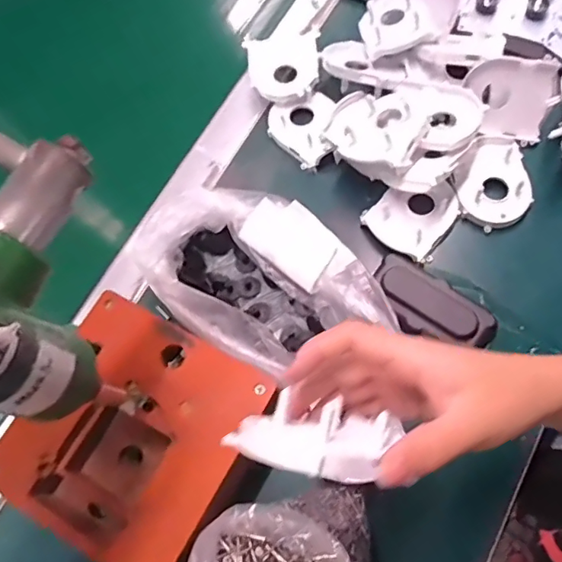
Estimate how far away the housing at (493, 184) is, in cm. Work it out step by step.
Edges: (493, 137), (493, 230)
Actual span ≈ 8.3 cm
Span in pixels = 230 - 137 = 93 px
Focal length ≈ 500 px
Depth = focal length × actual span / span in pixels = 500 × 8.3 / 93 = 44.6 cm
